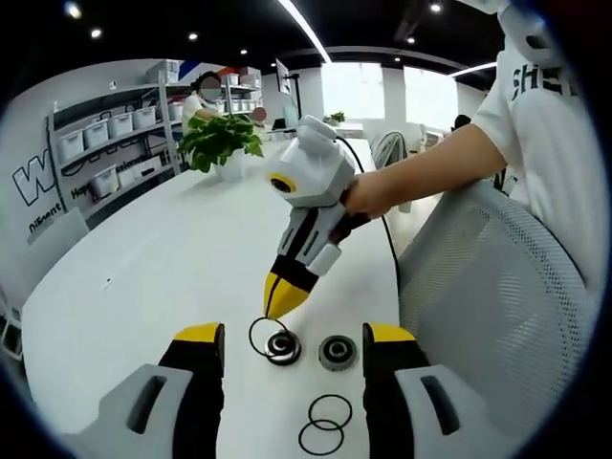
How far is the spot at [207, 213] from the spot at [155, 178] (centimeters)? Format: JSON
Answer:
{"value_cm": 238.0}
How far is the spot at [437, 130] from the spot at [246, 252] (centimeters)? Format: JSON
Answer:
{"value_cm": 604.1}
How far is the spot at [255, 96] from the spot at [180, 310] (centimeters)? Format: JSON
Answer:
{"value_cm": 482.9}
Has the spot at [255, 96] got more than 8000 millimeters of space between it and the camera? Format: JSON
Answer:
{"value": false}
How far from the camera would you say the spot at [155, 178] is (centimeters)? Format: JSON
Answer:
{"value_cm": 210.1}
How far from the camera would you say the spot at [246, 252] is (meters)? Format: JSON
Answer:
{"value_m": 0.375}
